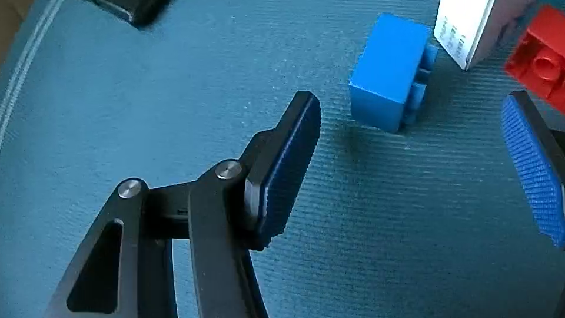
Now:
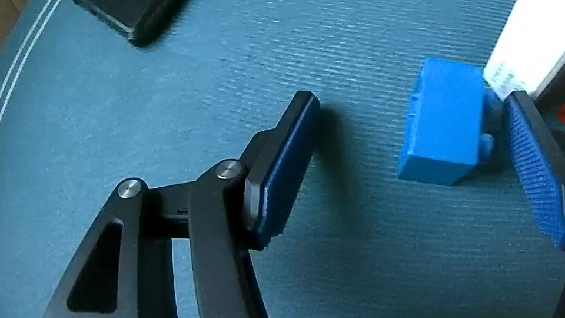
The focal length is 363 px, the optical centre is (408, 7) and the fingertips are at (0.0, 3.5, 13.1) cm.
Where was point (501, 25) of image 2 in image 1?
out of view
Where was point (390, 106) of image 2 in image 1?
[349, 65]
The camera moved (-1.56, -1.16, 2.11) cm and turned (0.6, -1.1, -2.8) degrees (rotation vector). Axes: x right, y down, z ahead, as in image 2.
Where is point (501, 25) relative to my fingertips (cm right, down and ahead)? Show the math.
Match in image 1: out of view, so can't triangulate
Estimated depth ≈ 15.9 cm
Right of the camera = (x − centre x) × depth / focal length = (501 − 408) × 15.9 / 363 = 4.1 cm
Down from the camera = (y − centre y) × depth / focal length = (25 − 7) × 15.9 / 363 = 0.8 cm
Offset = (right, down, depth) − fingertips = (4.1, 0.8, 15.9) − (0.0, 3.5, 13.1) = (4.1, -2.7, 2.8) cm
If I closed now, would that point be between the fingertips? no
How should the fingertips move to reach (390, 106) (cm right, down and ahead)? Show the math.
Match in image 1: (349, 65)
Lens distortion: small
Corrected for the turn = (349, 65) rotated by (-0.6, 1.1, 2.8) degrees = (353, 66)
Shift in y = 66 − 106 = -40 px
Pixels from centre = 66 − 7 = 59 px
Depth = (focal length × move down − pixels from centre × move ahead) / shift = (363 × (-1.16) − 59 × 2.11) / (-40) = (-421.08 − 124.49) / (-40) = -545.57 / (-40) = 13.6 cm
Right of the camera = (x − centre x) × depth / focal length = (390 − 408) × 13.6 / 363 = -0.7 cm
Down from the camera = (y − centre y) × depth / focal length = (106 − 7) × 13.6 / 363 = 3.7 cm
Offset = (right, down, depth) − fingertips = (-0.7, 3.7, 13.6) − (0.0, 3.5, 13.1) = (-0.7, 0.2, 0.5) cm
If I closed now, would that point be between the fingertips? yes
